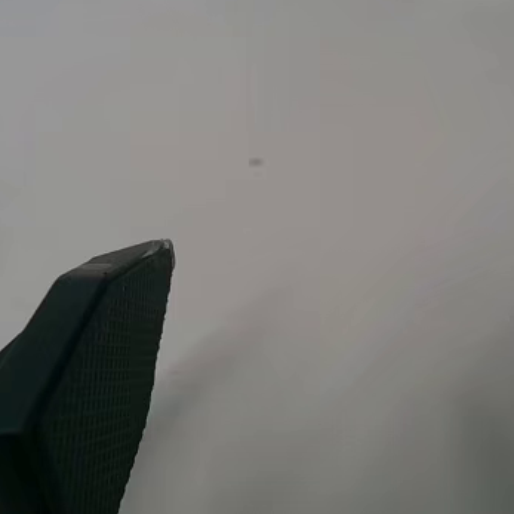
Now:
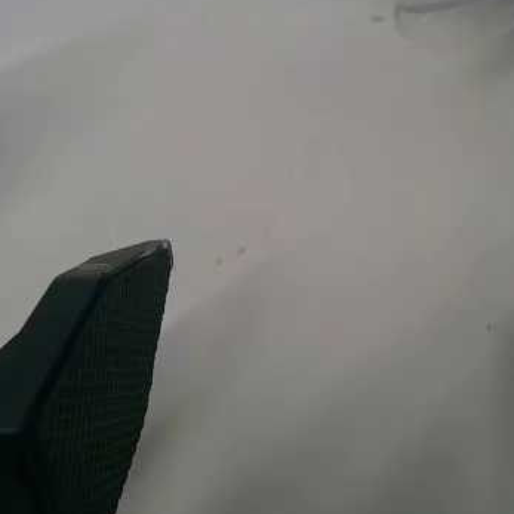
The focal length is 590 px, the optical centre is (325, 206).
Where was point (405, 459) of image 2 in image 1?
out of view
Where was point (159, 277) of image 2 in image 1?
on the gripper
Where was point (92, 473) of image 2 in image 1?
on the gripper
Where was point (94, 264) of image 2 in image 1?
on the gripper
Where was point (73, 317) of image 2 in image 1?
on the gripper
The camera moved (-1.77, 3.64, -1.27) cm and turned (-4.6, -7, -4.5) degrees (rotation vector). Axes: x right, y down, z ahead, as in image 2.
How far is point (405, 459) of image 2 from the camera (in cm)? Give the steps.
Same point in image 1: out of view, so can't triangulate
Estimated depth: about 11.2 cm
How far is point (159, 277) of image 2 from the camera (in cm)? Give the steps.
Same point in image 1: it moves with the camera, so can't triangulate
Estimated depth: about 9.7 cm
